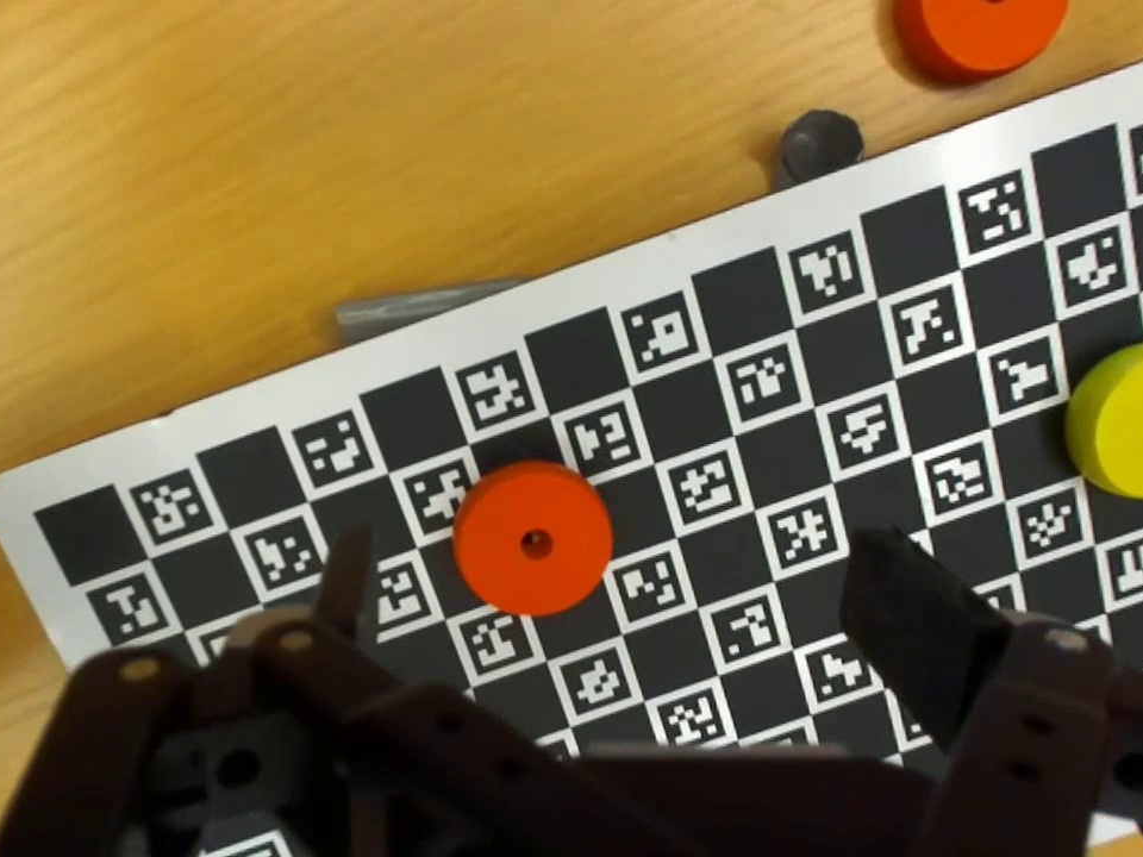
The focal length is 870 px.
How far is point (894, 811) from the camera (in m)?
0.09
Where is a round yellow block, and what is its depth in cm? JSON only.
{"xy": [1142, 424], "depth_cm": 20.2}
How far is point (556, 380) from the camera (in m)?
0.20
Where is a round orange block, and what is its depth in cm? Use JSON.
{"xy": [532, 543], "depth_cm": 20.6}
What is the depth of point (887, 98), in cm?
21.1
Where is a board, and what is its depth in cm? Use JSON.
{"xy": [672, 238], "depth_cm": 19.5}
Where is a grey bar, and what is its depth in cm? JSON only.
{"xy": [424, 306], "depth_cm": 20.6}
